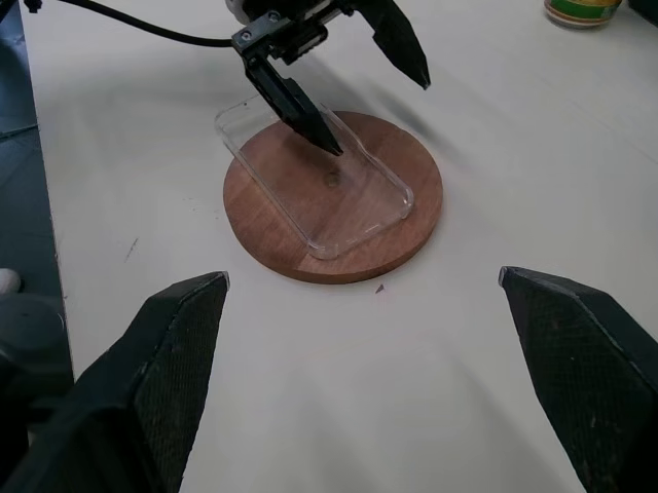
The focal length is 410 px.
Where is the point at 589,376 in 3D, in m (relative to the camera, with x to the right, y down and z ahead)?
(0.045, 0.022, 0.068)

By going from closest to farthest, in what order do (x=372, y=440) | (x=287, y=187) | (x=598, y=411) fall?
(x=598, y=411) → (x=372, y=440) → (x=287, y=187)

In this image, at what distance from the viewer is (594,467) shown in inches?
2.62

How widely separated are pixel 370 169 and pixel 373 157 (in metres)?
0.012

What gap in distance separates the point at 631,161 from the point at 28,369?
484mm

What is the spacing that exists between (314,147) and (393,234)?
0.087 m

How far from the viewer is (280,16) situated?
0.234 metres

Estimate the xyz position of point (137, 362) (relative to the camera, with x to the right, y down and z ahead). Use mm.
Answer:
(-28, 18, 61)

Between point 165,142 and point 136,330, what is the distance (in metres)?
0.263

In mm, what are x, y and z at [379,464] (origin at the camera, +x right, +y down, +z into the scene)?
(25, 97, 179)

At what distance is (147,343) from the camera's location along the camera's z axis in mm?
64

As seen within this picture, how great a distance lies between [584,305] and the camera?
71mm

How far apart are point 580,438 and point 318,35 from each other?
25.6 cm

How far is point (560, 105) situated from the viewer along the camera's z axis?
0.325 metres

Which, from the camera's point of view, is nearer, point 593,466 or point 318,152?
point 593,466

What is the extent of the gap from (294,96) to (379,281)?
0.119 meters

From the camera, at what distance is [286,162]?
273 millimetres

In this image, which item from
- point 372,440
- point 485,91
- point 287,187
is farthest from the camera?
point 485,91

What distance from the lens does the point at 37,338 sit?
1.095ft

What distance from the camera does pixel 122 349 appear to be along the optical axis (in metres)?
0.063

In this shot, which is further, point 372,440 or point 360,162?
point 360,162

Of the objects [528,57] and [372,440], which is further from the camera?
[528,57]

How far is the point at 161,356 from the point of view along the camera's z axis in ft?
0.210
